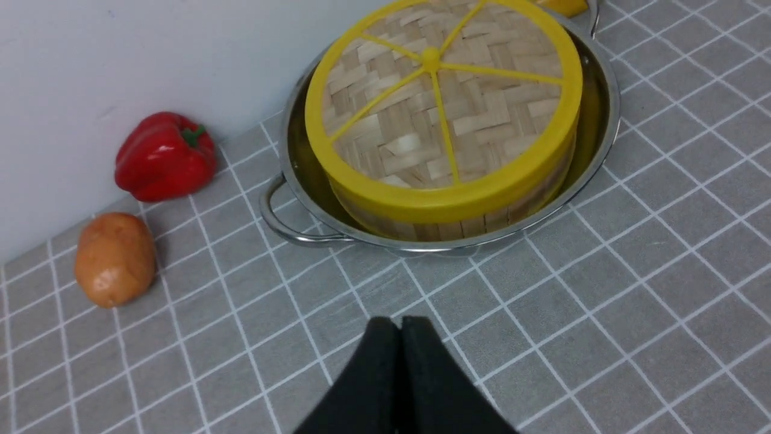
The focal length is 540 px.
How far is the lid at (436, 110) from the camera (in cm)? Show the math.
Physical size ≈ 21.0 cm
Edges: (306, 110), (577, 110)
Size in pixels = 577 - 306 = 271 px
Distance = focal length · physical size / size in pixels = 540 · 21.0 / 271 = 41.8 cm
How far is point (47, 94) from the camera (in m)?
0.463
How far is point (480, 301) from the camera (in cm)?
42.2
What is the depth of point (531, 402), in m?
0.374
